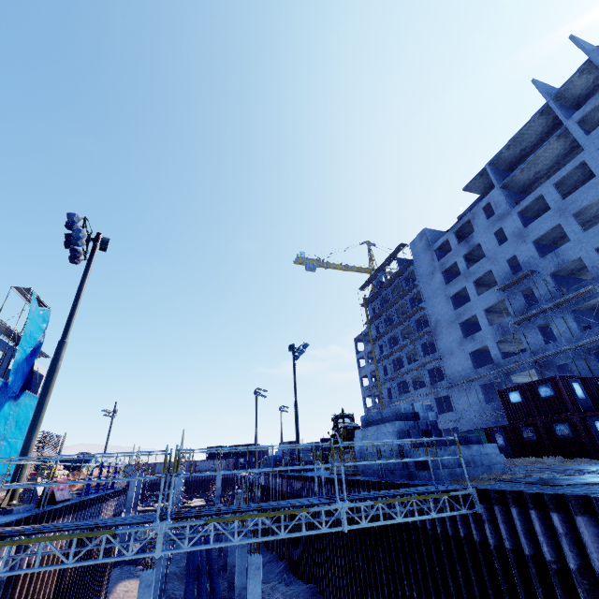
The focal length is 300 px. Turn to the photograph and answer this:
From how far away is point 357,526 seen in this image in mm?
7078

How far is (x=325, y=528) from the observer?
6879mm

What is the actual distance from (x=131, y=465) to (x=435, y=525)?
69.4 m

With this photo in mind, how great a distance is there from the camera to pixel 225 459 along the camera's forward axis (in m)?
66.2

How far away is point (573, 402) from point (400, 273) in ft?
110

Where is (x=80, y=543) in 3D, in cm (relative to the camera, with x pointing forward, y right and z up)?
(1251, -917, -1018)

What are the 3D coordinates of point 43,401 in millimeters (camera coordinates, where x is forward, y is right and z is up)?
(11086, -9475, -3793)

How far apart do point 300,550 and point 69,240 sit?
79.0 feet

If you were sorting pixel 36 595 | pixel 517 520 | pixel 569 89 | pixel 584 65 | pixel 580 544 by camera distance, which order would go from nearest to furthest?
pixel 580 544
pixel 517 520
pixel 36 595
pixel 584 65
pixel 569 89

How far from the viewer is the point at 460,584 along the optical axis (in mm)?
8695

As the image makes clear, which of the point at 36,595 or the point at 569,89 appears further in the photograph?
the point at 569,89

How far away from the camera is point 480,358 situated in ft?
125

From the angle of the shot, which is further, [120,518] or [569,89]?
[569,89]

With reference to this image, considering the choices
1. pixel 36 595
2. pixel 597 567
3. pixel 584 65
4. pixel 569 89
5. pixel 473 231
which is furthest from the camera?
pixel 473 231

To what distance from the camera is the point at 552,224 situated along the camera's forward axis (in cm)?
2945

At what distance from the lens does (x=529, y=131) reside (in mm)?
33812

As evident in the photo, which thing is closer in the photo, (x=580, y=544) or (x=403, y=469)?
(x=580, y=544)

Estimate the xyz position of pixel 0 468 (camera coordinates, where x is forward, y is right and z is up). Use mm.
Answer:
(24969, -24930, -14084)

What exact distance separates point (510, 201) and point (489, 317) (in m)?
14.6

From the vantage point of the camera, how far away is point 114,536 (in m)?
18.0

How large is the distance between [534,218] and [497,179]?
6.43 metres

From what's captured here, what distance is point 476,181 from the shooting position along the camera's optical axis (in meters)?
39.7

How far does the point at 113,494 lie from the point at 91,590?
392cm
